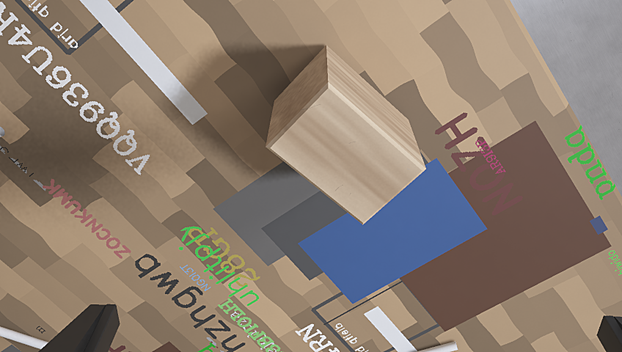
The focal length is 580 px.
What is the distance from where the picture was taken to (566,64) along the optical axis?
1.090 m

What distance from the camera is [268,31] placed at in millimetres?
209

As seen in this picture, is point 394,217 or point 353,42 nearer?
point 353,42

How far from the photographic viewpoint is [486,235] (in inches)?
9.83

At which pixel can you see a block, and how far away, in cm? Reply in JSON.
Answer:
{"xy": [344, 137], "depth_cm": 18.1}

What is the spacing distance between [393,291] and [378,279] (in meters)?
0.010

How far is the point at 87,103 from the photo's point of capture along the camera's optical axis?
223 mm

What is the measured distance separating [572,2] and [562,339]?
36.34 inches

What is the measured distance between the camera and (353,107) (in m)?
0.176

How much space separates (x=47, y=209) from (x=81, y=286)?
4.2cm

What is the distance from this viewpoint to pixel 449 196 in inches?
9.48

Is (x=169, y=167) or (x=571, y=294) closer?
(x=169, y=167)

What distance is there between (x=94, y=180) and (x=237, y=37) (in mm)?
87

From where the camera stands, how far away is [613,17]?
1.048 meters

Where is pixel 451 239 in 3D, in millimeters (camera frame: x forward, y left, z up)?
(251, -61, -28)

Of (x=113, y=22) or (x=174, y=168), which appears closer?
(x=113, y=22)

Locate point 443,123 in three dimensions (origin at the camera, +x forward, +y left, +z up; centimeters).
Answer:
(22.5, -5.2, 2.1)

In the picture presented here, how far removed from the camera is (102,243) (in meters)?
0.254
